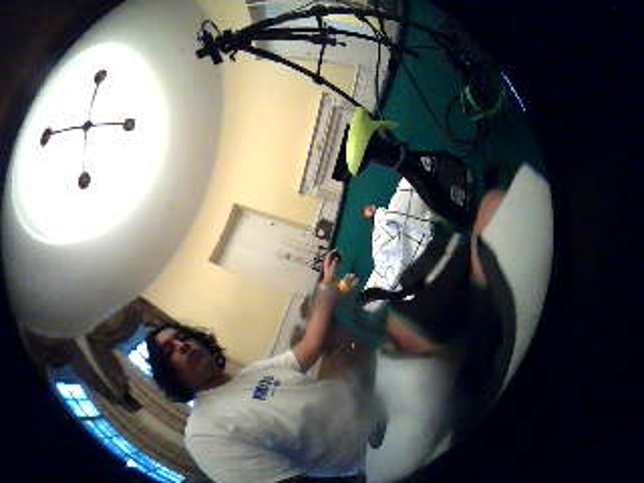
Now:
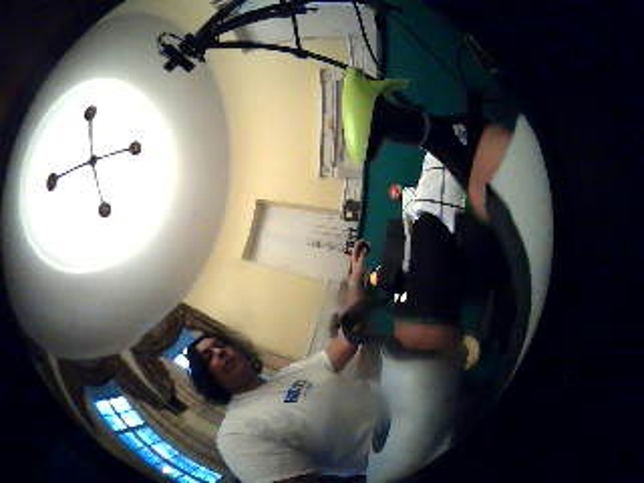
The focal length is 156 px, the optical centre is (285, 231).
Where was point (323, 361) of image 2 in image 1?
[289, 360]
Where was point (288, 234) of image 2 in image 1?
[260, 242]
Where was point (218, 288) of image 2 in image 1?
[180, 287]
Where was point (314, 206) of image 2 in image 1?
[289, 219]
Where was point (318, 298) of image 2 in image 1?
[282, 309]
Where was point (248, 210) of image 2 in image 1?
[224, 212]
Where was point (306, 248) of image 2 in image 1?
[276, 259]
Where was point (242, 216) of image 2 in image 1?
[216, 217]
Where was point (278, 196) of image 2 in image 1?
[256, 203]
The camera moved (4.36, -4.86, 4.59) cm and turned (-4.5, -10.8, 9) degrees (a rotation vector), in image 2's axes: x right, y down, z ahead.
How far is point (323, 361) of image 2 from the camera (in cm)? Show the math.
In image 1: (289, 360)
Lens distortion: too large to triangulate
Estimated depth ~ 48.2 cm
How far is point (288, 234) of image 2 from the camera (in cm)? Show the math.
In image 1: (260, 242)
Lens distortion: small
Without the rotation = (260, 242) rotated by (4.5, 10.8, -9) degrees = (291, 231)
Disparity in x = 291 - 288 = 3 px, too small to triangulate
Estimated depth ~ 339.7 cm
